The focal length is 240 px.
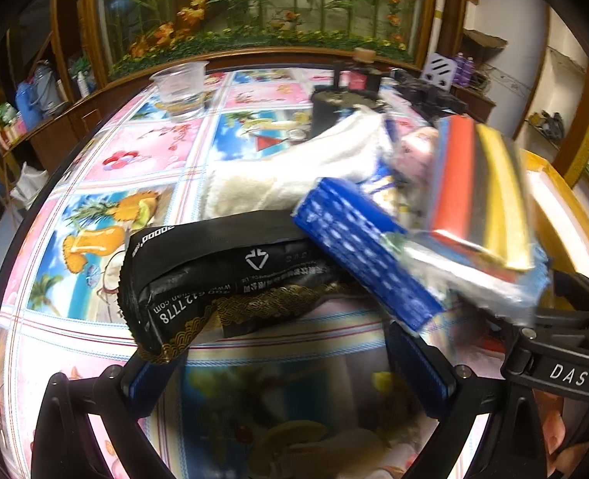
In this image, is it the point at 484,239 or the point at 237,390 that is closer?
the point at 484,239

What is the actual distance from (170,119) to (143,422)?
0.337 metres

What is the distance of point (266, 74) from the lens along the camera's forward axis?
431 millimetres

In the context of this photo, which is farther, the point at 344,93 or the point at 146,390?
the point at 344,93

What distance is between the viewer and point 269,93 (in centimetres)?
33.7

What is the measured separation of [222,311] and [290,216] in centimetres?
4.9

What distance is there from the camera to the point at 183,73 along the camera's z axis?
221mm

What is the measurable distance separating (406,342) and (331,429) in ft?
0.177

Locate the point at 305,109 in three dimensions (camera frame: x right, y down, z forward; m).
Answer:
(0.016, -0.179, 0.292)

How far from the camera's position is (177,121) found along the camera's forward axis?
26.8 centimetres

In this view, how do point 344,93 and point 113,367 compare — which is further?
point 344,93

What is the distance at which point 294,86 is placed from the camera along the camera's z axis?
36.6 centimetres

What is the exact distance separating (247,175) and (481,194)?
10.3 centimetres

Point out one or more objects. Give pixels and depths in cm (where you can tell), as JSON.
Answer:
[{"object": "clear plastic cup", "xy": [181, 90]}, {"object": "white towel", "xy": [290, 171], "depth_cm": 10.1}, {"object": "black snack packet", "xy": [220, 275], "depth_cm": 8.3}]

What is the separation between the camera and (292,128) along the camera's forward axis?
0.251 m

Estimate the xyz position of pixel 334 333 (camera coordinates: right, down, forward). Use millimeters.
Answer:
(21, 49, 116)

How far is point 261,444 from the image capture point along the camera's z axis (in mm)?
78

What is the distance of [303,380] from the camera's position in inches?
3.93
